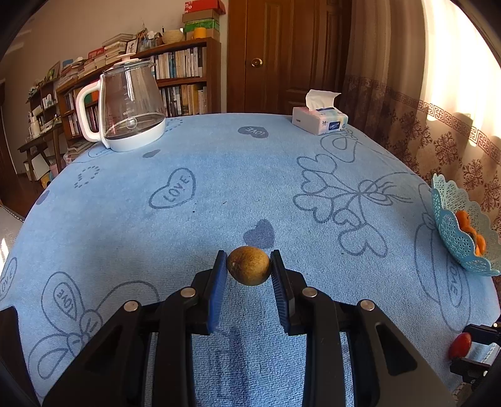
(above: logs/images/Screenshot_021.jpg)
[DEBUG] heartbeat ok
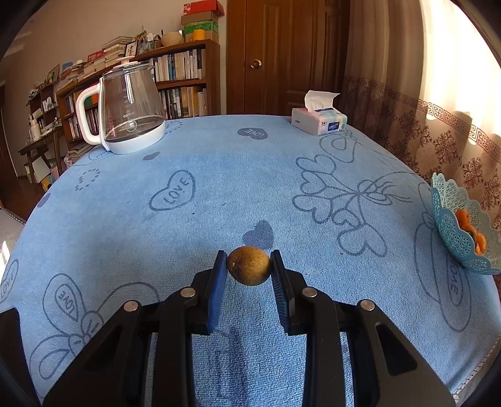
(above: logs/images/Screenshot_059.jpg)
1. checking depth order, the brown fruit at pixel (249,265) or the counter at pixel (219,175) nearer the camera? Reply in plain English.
The brown fruit, I think.
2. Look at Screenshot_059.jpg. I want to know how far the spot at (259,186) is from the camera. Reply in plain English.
The spot at (259,186) sits about 0.244 m away.
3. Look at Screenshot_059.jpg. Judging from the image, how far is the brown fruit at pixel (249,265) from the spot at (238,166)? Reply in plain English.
They're about 0.198 m apart.
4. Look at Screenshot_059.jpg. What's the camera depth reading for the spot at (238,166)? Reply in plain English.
0.280 m, roughly.
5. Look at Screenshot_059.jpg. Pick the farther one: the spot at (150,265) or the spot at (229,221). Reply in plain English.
The spot at (229,221), by depth.
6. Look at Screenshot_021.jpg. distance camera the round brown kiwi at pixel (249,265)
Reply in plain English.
The round brown kiwi at pixel (249,265) sits about 0.107 m away.
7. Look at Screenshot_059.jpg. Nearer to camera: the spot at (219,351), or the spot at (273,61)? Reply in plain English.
The spot at (219,351) is closer to the camera.
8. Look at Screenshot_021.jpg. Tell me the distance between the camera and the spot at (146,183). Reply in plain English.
Its depth is about 0.236 m.
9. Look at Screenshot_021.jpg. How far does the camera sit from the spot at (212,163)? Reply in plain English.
0.277 m from the camera.
